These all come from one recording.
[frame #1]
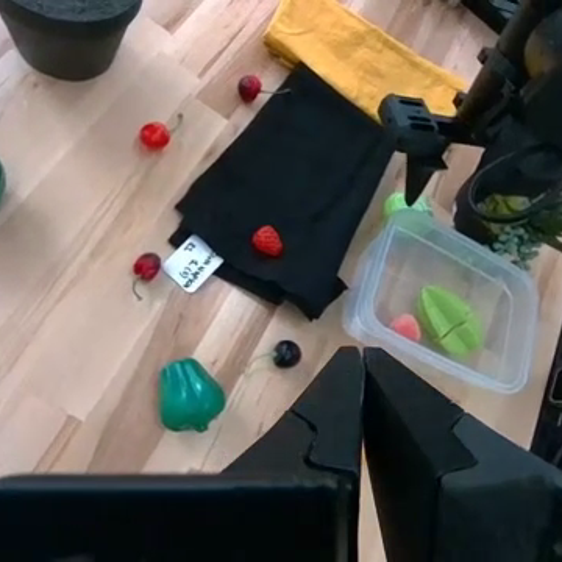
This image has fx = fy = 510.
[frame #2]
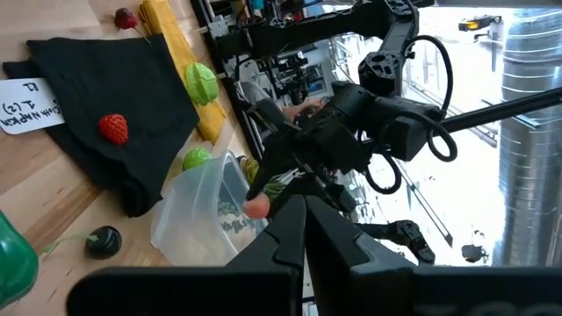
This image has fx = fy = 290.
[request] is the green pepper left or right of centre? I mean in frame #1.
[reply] left
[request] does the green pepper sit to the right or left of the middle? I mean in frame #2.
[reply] left
